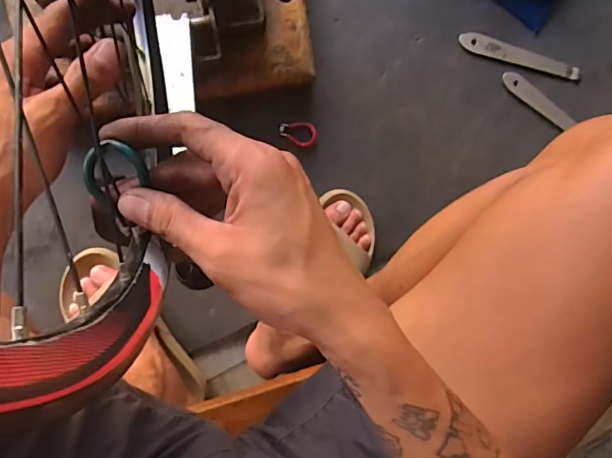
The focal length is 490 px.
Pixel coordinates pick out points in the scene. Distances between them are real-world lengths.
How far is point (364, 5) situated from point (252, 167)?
22.87 inches

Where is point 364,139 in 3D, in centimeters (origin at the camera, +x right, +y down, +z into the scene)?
(8.7, -13.5, 73.8)

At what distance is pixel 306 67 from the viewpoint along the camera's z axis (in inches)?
26.36

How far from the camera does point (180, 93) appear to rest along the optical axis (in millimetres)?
536

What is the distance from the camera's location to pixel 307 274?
239 mm

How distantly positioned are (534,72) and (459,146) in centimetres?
16.2

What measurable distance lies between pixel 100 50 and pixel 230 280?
0.18 m

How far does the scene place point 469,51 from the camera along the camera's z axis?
0.74m

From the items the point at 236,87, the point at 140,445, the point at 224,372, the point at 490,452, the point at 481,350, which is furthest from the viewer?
the point at 224,372

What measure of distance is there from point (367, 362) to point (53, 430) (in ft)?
0.89

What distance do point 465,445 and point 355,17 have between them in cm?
62.7

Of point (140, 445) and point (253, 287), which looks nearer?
point (253, 287)

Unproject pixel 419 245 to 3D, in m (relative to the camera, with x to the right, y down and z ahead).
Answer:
(0.107, 0.015, 0.463)

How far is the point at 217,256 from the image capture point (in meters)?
0.24

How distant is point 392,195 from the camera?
0.74 meters

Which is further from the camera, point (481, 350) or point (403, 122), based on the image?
point (403, 122)

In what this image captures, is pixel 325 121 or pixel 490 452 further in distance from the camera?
pixel 325 121

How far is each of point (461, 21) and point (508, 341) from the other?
21.82 inches

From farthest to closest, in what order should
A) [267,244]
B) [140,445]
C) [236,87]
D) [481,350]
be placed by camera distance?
[236,87], [140,445], [481,350], [267,244]

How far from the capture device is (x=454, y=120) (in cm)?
75.3

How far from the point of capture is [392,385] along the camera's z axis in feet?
0.82

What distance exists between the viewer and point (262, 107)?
0.70 meters

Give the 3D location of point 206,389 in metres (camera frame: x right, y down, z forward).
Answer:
(-0.149, 0.240, 0.735)
